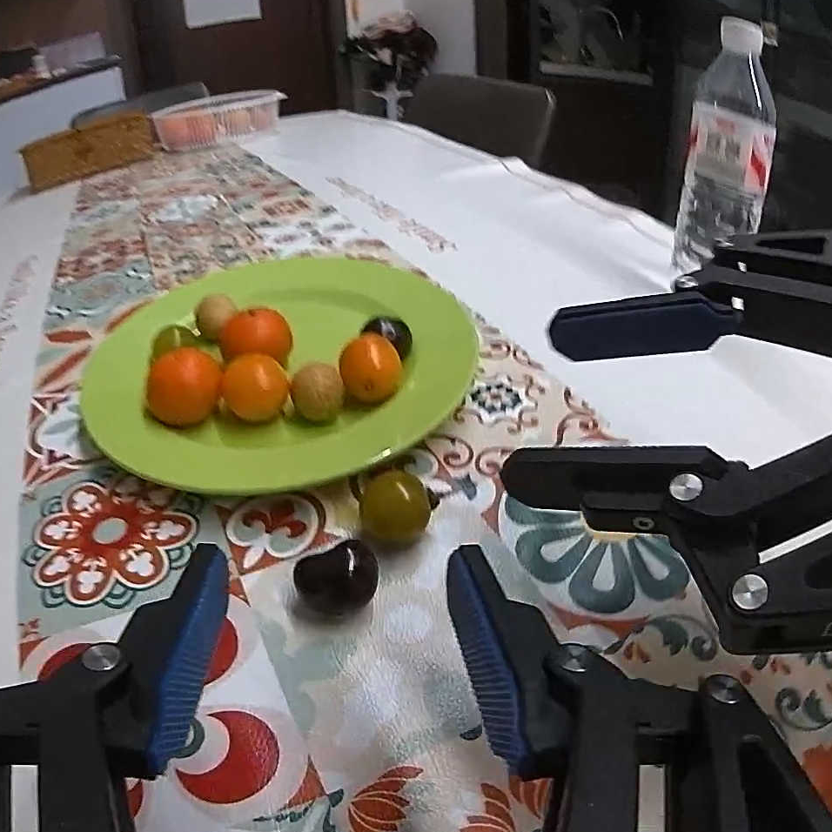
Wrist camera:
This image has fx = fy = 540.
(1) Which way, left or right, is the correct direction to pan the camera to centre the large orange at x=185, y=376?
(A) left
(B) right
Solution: A
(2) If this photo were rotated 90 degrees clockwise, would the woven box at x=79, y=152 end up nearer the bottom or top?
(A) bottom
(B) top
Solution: B
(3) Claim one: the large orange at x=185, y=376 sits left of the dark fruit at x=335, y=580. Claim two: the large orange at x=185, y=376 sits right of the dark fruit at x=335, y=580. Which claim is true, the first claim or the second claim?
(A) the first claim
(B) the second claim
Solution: A
